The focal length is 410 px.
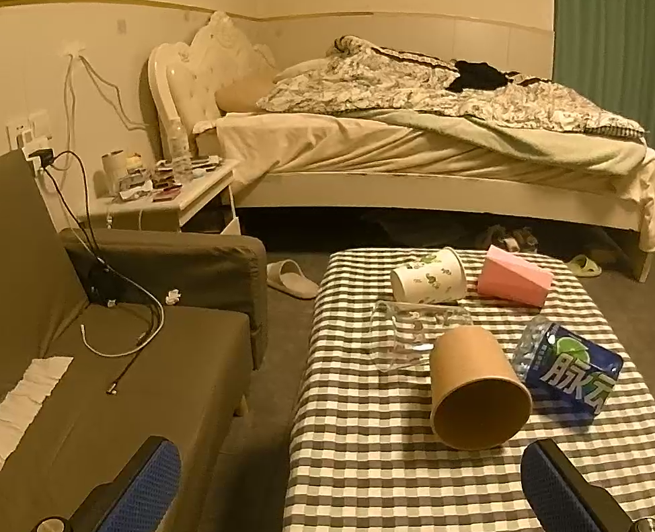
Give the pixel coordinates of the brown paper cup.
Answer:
[478, 388]

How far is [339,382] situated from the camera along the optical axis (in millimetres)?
408

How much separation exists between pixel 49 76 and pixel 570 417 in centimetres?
140.8

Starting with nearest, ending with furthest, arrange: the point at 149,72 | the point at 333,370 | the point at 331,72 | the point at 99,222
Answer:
1. the point at 333,370
2. the point at 99,222
3. the point at 149,72
4. the point at 331,72

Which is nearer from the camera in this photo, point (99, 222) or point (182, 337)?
point (182, 337)

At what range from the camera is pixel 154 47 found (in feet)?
4.750

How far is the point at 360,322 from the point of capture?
498 mm

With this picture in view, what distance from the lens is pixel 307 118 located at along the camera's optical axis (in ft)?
5.041

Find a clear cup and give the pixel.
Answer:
(406, 334)

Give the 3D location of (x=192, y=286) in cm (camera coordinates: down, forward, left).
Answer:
(4.2, 92.3, 31.2)

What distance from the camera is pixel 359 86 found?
63.82 inches

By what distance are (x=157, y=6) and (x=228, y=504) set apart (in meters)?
1.839

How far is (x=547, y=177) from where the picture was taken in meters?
1.404

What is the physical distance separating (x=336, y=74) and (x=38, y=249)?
1350 mm

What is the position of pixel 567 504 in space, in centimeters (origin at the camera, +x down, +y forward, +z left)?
(5.3, 7.1, -5.5)

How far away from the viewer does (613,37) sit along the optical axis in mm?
2246

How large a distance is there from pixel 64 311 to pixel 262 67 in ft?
6.633

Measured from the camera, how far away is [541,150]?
1.329 metres

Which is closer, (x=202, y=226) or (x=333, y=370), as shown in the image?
(x=333, y=370)
